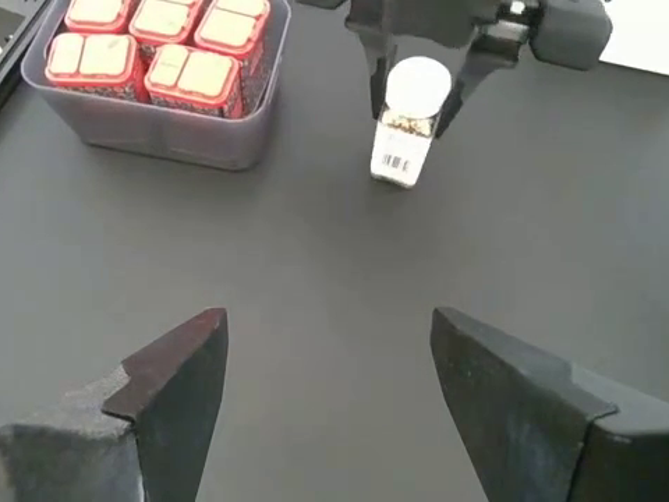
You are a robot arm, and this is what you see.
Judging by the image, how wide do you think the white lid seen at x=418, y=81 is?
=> 4.1 cm.
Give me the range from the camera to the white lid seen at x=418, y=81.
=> 31.4 cm.
